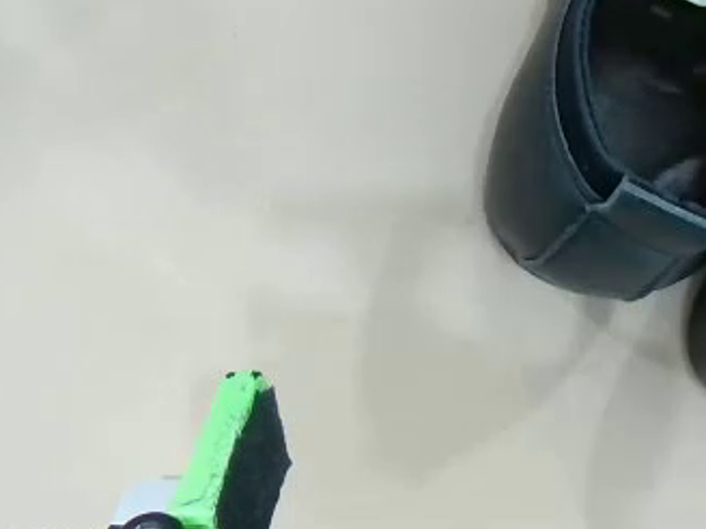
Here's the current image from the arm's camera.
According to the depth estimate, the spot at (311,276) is twenty-five centimetres from the camera.
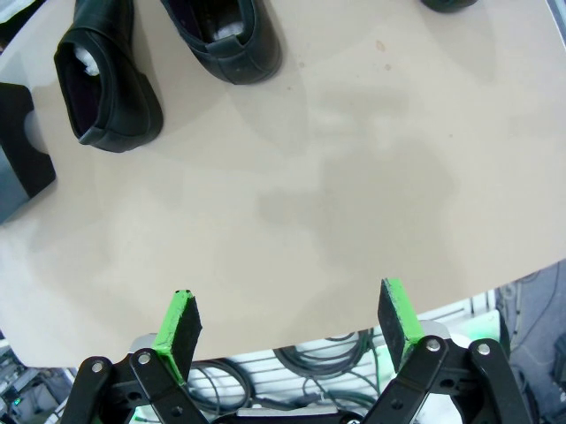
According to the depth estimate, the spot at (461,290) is thirty-two centimetres from the camera.
